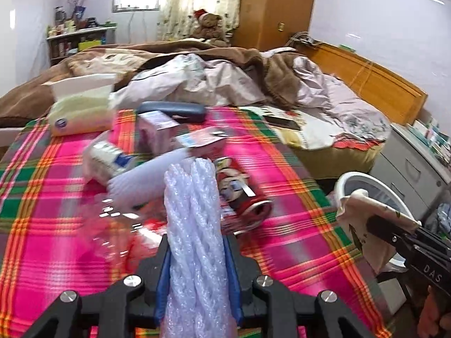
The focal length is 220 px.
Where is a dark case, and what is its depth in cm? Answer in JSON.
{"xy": [171, 110], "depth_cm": 41.6}
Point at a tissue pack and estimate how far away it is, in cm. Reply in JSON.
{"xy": [81, 112], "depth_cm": 33.9}
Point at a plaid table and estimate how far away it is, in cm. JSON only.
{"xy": [25, 224], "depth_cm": 20.7}
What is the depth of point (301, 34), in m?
1.459
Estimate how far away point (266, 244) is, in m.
0.237
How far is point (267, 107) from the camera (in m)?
0.885
